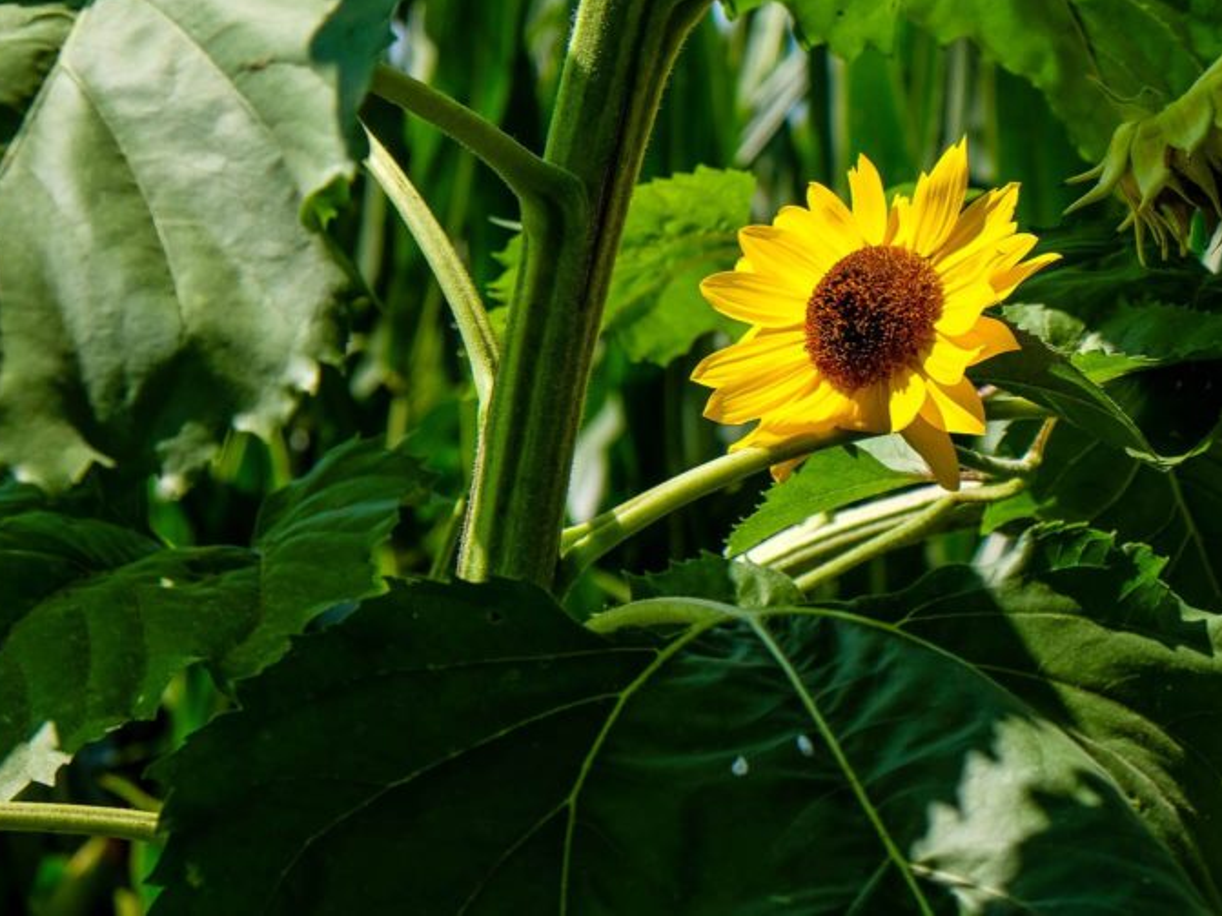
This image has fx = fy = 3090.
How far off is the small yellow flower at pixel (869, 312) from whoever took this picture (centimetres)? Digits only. 77.8
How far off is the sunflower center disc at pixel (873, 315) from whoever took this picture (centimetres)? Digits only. 77.7
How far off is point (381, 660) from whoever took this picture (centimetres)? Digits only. 64.7
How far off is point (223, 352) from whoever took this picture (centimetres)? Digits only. 57.5
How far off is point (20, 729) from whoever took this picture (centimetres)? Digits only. 72.0
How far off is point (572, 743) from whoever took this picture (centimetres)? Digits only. 64.9
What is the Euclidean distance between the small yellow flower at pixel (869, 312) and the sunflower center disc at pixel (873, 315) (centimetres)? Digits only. 0.2
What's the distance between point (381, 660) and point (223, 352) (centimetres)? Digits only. 9.9
